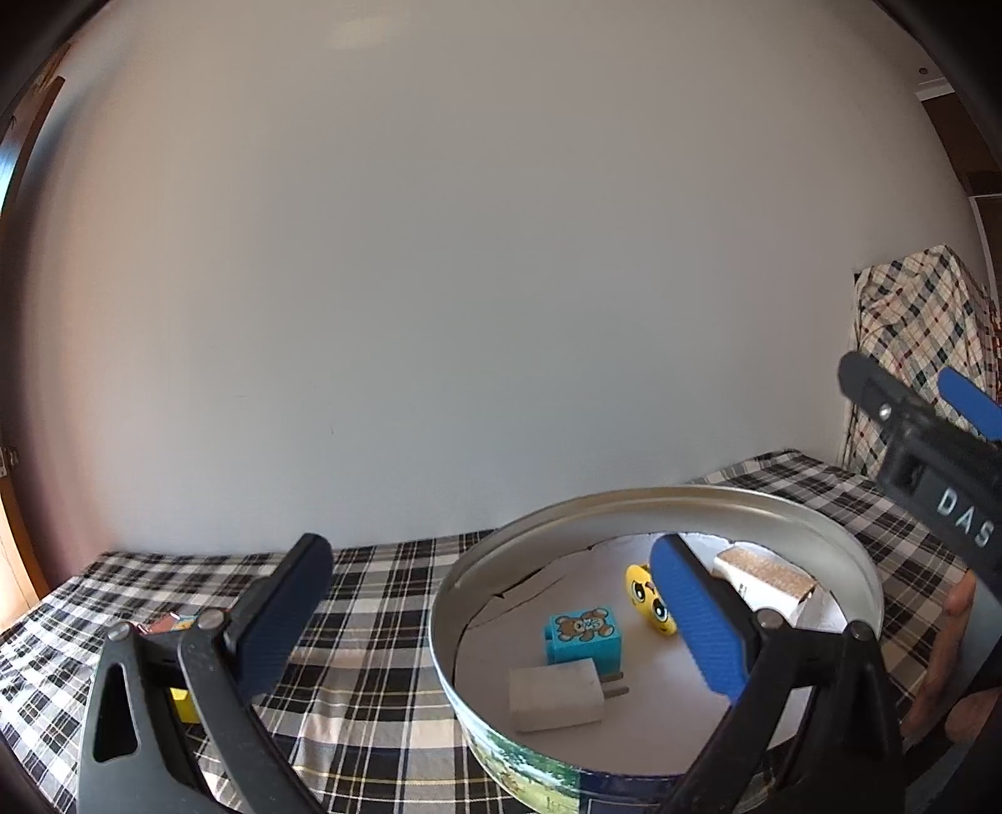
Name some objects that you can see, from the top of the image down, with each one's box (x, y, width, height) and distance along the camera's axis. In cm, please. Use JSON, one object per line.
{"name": "yellow object", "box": [625, 564, 53, 72], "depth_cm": 21.5}
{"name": "blue toy block", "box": [544, 606, 78, 70], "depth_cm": 18.2}
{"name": "white power adapter", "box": [509, 658, 117, 75], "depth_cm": 15.0}

